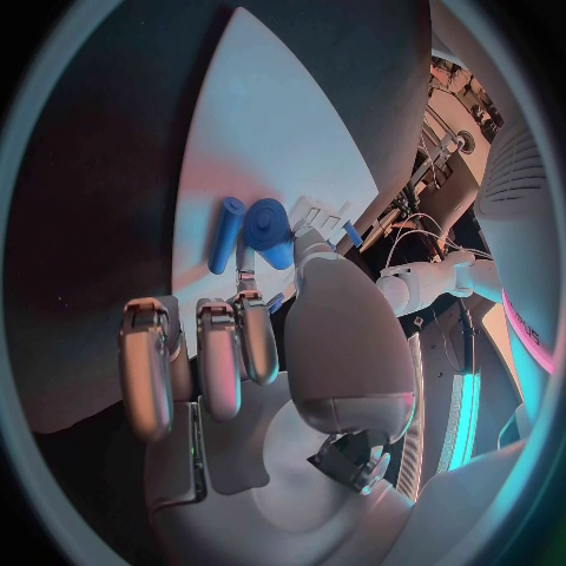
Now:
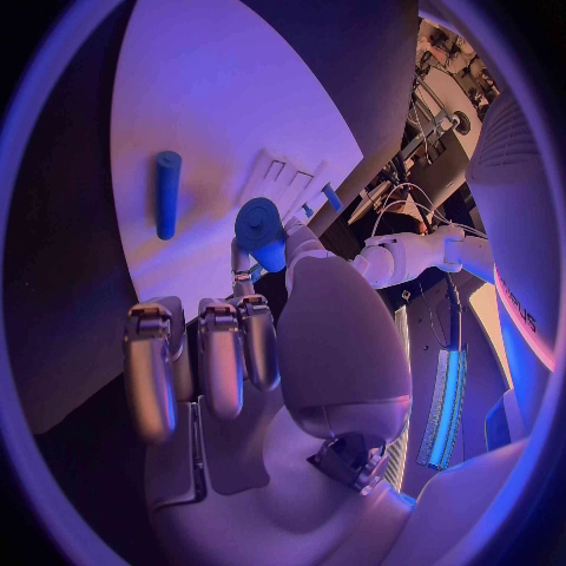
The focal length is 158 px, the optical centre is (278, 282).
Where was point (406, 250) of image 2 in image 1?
[419, 279]
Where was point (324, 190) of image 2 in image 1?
[345, 226]
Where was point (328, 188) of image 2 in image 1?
[348, 224]
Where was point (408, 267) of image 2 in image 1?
[422, 295]
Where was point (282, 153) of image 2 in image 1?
[316, 199]
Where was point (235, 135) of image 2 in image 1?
[284, 185]
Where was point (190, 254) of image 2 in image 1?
[228, 285]
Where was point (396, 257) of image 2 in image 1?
[410, 286]
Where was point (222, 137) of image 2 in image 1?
[274, 187]
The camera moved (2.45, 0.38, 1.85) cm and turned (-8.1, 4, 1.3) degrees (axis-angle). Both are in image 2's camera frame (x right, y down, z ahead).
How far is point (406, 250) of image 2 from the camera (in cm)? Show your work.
Match in image 1: (419, 279)
Lens distortion: too large to triangulate
Depth by eye ~ 31.2 cm
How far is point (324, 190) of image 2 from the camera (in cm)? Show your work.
Match in image 1: (345, 226)
Lens distortion: too large to triangulate
Depth by eye ~ 24.7 cm
